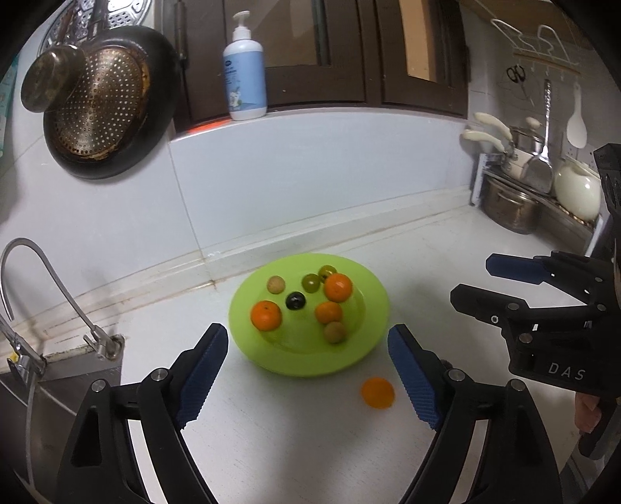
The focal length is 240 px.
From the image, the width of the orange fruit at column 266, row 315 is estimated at 1.6 inches.
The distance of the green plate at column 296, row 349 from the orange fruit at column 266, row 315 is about 2.2 inches.
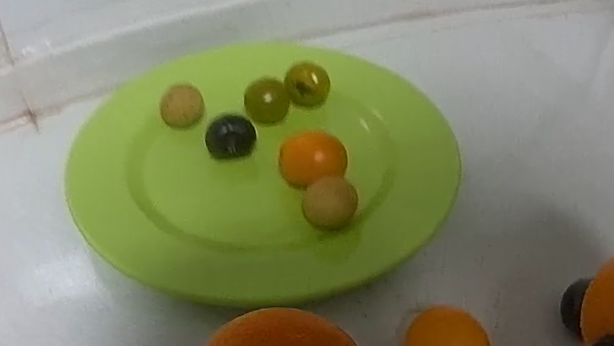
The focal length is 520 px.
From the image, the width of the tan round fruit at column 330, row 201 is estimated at 1.0 inches.
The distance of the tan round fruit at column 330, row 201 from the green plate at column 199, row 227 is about 2.6 inches.
